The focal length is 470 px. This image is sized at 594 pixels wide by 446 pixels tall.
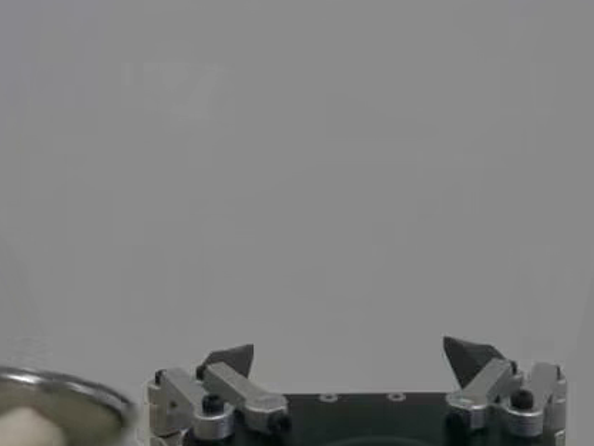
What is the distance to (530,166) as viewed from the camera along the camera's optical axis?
0.531 m

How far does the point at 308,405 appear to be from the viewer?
0.534 ft

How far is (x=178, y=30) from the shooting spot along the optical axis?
0.642 meters

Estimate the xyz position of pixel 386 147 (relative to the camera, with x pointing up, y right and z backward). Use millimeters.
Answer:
(94, 113, -586)

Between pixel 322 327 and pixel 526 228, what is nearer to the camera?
pixel 526 228

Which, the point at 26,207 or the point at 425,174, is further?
the point at 26,207

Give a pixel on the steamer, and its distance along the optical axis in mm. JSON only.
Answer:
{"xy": [90, 422], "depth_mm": 434}

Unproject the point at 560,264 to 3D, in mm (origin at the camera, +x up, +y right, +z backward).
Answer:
(-46, 296, -503)

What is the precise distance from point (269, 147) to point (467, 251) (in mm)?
279

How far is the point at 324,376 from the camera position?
570 mm

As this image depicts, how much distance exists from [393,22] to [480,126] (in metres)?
0.172

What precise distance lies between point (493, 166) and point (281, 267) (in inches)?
11.34

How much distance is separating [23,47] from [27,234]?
0.254 m

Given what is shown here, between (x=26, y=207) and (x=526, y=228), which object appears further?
(x=26, y=207)

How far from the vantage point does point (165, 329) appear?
2.041 feet

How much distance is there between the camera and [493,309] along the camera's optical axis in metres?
0.519

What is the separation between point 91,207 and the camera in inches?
25.53

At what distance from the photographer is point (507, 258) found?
1.715 ft
